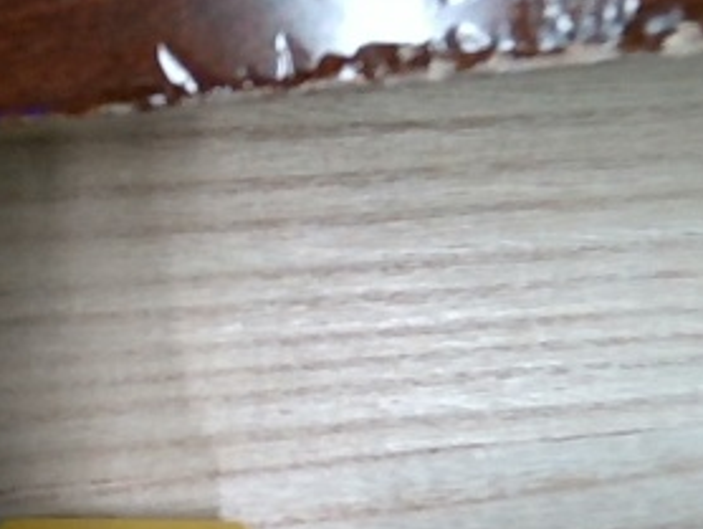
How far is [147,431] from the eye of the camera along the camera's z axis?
0.18 metres

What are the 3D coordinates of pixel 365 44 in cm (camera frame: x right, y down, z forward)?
(0.1, -2.1, 9.7)

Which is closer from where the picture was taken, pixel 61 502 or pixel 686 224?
pixel 61 502

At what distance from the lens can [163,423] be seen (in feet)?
0.60

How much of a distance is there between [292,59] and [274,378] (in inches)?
4.02

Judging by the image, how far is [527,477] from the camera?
8.03 inches

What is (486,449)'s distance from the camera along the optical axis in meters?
0.20

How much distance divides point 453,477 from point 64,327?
0.08m

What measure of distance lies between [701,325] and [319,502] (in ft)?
0.28

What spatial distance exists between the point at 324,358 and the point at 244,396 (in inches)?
0.68

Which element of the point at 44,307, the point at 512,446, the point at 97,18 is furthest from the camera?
the point at 512,446

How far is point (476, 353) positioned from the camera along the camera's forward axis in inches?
7.79

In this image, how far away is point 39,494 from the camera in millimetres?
179

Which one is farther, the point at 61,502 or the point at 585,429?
the point at 585,429

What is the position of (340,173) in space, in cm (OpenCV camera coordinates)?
(-0.3, -1.7, 18.6)

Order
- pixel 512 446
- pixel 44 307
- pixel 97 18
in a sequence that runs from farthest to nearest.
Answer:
1. pixel 512 446
2. pixel 44 307
3. pixel 97 18

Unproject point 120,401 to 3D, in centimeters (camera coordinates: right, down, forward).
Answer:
(-4.4, 2.6, 18.1)

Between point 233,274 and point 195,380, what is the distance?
22 millimetres

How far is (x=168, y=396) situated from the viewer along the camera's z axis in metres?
0.18

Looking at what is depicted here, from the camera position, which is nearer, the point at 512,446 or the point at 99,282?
the point at 99,282

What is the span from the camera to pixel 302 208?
0.18 m

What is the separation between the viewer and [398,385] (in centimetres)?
19.5

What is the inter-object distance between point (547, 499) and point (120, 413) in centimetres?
8.9
